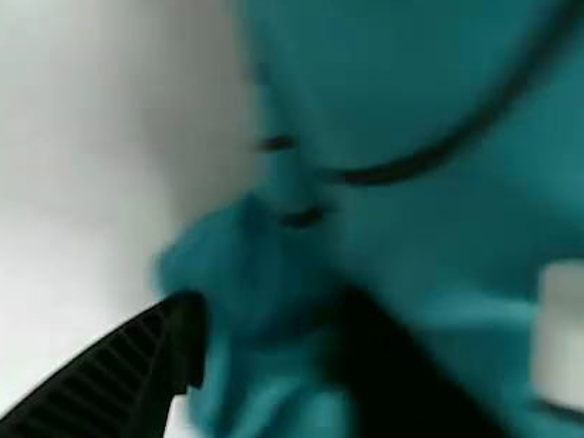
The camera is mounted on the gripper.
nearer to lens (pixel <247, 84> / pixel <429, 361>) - Pixel <429, 361>.
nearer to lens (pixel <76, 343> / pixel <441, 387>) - Pixel <441, 387>.
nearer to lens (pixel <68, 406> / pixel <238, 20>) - Pixel <68, 406>.
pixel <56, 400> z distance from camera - 3.7 inches.
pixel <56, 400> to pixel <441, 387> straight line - 2.3 inches.
